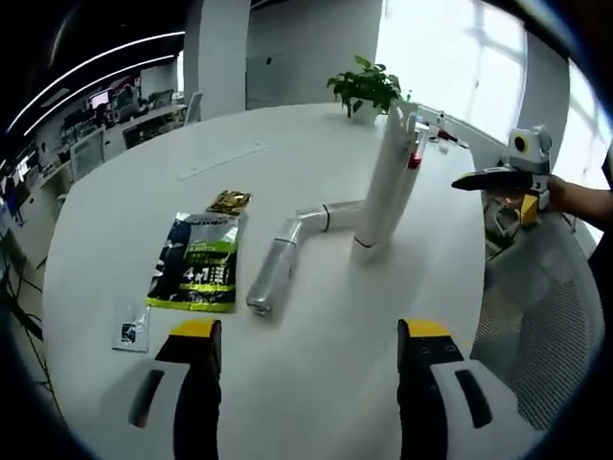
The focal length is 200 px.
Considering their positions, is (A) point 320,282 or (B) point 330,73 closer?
(A) point 320,282

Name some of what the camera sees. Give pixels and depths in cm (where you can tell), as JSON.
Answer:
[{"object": "tall tube", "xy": [383, 187], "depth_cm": 17.4}, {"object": "green sachet", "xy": [195, 263], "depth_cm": 21.6}, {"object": "tiny packet", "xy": [130, 329]}, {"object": "short tube", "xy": [338, 213], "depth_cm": 27.4}, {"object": "tabletop", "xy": [316, 383], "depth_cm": 14.0}, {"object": "silver tube", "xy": [274, 278], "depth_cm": 19.0}]

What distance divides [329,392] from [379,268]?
15.9 centimetres

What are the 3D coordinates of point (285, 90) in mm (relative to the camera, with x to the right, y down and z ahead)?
(-380, -2163, 2601)

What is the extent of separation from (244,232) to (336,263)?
5.15 inches

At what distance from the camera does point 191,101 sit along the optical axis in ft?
3.993

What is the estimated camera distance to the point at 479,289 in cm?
21.5

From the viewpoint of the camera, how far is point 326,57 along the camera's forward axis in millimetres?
1971

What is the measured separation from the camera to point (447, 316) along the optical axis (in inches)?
7.44

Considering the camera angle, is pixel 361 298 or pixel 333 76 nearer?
pixel 361 298

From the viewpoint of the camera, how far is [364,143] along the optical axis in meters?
0.617

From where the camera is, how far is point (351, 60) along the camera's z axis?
184.8 cm

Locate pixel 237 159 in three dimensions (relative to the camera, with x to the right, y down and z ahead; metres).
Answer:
(-0.177, -0.169, 0.447)

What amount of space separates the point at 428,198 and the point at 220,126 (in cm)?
80.0

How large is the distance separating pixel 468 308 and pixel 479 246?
161 mm

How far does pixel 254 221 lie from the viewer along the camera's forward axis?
288 millimetres

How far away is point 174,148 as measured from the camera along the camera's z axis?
1.730 ft

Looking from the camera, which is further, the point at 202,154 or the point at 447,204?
the point at 202,154
